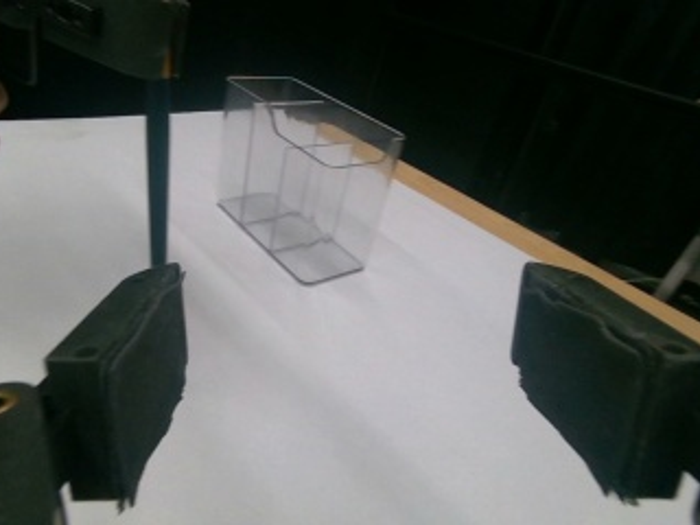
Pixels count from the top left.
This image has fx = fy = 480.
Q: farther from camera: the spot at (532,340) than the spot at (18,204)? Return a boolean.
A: false
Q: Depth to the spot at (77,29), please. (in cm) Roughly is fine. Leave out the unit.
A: 14
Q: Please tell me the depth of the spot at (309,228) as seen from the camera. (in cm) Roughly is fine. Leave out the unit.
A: 29
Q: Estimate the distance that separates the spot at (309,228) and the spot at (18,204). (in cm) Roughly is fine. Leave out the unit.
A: 21
